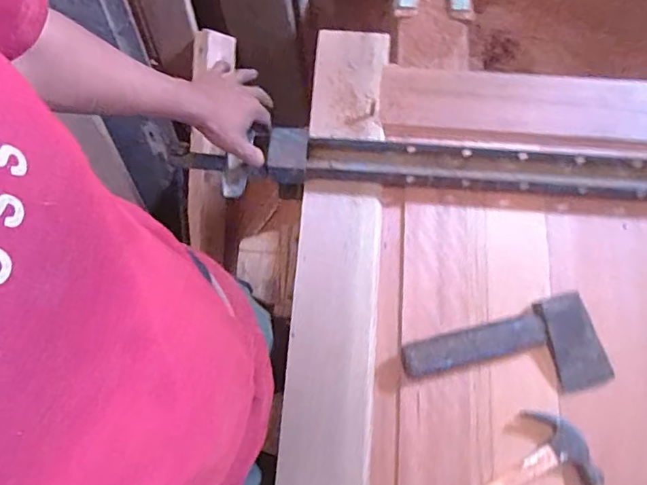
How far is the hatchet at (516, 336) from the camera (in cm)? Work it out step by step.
Edge pixels: (409, 377), (591, 318)
True size ≈ 23.5 cm
Apparent size = sqrt((591 - 409)^2 + (377 - 318)^2) = 191 px
Focal length ≈ 540 px
Depth = focal length * true size / apparent size = 540 * 23.5 / 191 = 66.4 cm
